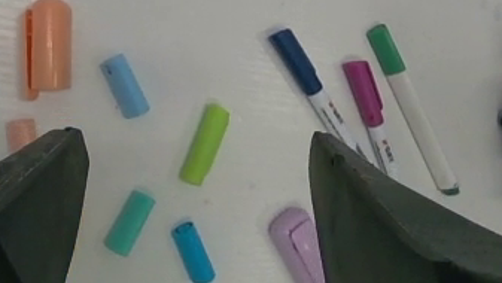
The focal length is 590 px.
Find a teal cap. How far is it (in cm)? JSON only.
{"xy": [122, 236], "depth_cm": 27.7}
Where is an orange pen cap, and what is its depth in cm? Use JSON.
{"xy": [46, 60], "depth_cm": 25.0}
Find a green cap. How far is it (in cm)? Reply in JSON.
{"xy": [380, 40], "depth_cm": 34.9}
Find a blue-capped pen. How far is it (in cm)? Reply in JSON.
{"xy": [285, 40], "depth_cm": 31.6}
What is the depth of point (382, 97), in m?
0.36
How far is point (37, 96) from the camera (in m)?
0.27
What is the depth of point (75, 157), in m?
0.14
